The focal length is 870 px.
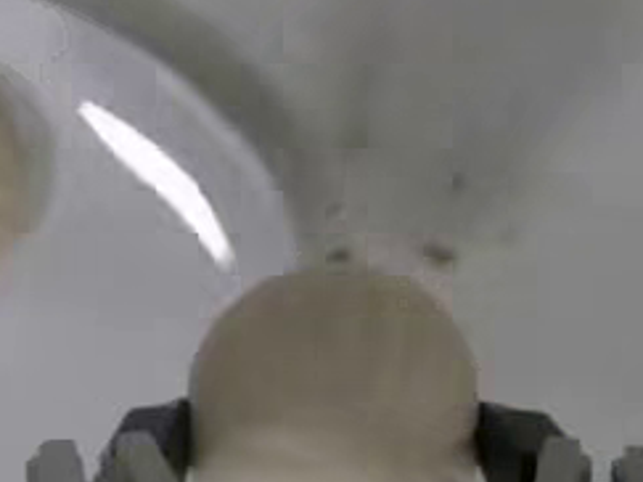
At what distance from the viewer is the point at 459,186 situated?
0.41 m

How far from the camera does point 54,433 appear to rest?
362mm

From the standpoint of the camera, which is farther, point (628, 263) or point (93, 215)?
point (628, 263)

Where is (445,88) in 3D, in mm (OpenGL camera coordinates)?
(57, 71, -403)

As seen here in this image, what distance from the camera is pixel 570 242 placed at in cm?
42.7

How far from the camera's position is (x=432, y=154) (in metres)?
0.40

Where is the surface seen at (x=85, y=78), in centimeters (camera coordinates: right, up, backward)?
(-9.8, 6.7, -35.3)

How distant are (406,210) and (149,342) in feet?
0.43

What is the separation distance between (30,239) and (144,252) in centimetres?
4.6

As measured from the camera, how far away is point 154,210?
359mm

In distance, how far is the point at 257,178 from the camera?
0.38m

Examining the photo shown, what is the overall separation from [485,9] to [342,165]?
0.10m

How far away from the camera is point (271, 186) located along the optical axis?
38.3 centimetres

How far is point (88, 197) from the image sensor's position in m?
0.35

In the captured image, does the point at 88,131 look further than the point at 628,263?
No

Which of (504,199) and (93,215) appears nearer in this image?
(93,215)

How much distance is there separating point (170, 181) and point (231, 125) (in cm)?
3.8

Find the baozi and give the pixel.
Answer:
(329,382)
